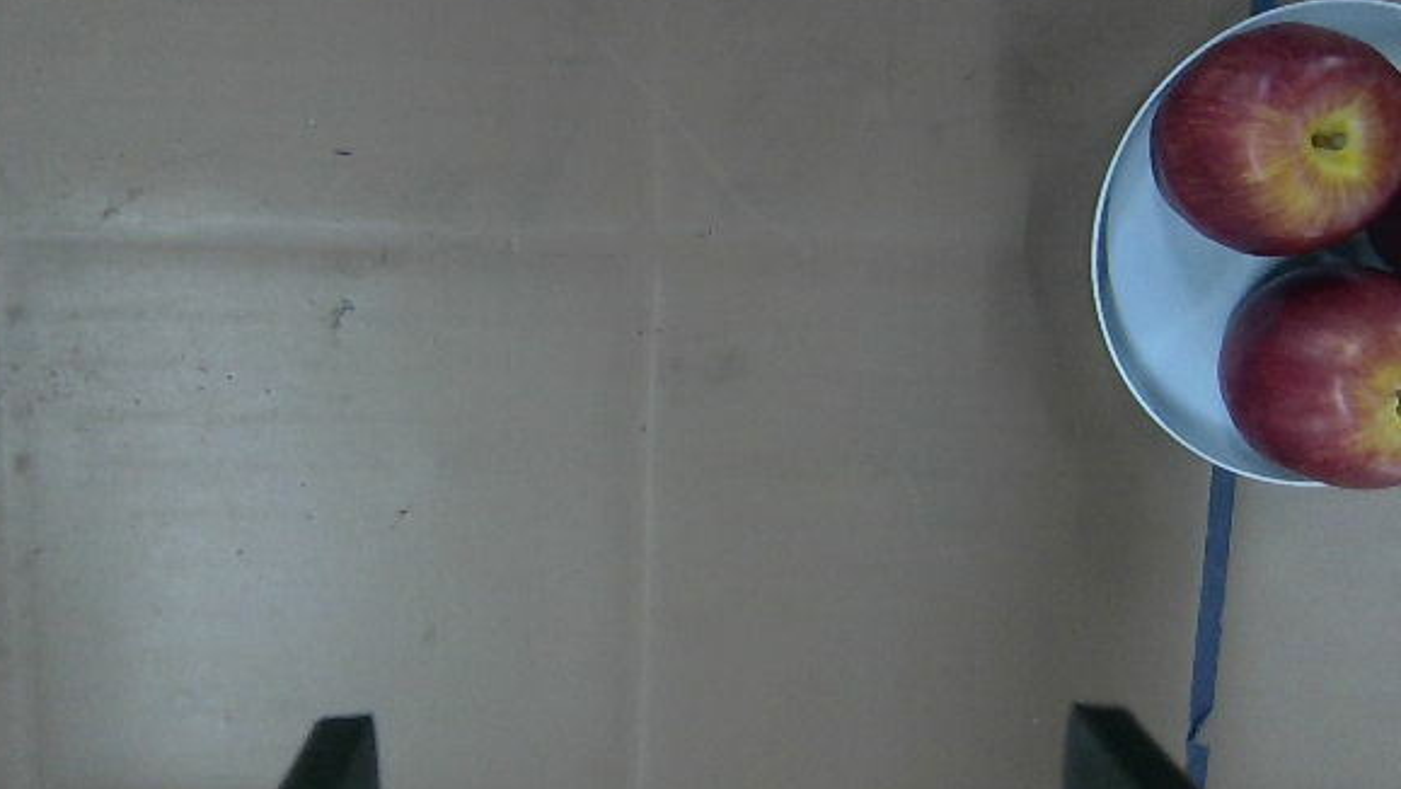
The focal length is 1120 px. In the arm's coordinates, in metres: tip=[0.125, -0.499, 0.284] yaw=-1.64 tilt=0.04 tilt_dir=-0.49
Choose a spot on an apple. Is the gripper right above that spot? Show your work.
Apple: at (1281, 127)
Going straight down, the gripper lands at: (655, 437)
Error right in the image ~ 0.204 m
Error up in the image ~ 0.110 m
Image right, in the arm's axes = (cos(yaw), sin(yaw)) = (cos(-1.64), sin(-1.64)) = (-0.069, -0.998)
Image up, in the arm's axes = (-sin(yaw), cos(yaw)) = (0.998, -0.069)
Move = error right * image right + error up * image up = 0.204 * (-0.069, -0.998) + 0.110 * (0.998, -0.069) = (0.096, -0.211) m
Goal = tip + move = (0.125, -0.499) + (0.096, -0.211) = (0.221, -0.710) m
Length of the move = sqrt(0.096**2 + (-0.211)**2) = 0.232 m
Lined up (within 0.02 m)? 0.232 >= 0.02, so no
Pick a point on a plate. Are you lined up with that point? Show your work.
Plate: at (1172, 284)
Going straight down, the gripper lands at: (655, 437)
Error right in the image ~ 0.202 m
Error up in the image ~ 0.057 m
Image right, in the arm's axes = (cos(yaw), sin(yaw)) = (cos(-1.64), sin(-1.64)) = (-0.069, -0.998)
Image up, in the arm's axes = (-sin(yaw), cos(yaw)) = (0.998, -0.069)
Move = error right * image right + error up * image up = 0.202 * (-0.069, -0.998) + 0.057 * (0.998, -0.069) = (0.043, -0.206) m
Goal = tip + move = (0.125, -0.499) + (0.043, -0.206) = (0.168, -0.705) m
Length of the move = sqrt(0.043**2 + (-0.206)**2) = 0.210 m
Lined up (within 0.02 m)? 0.210 >= 0.02, so no
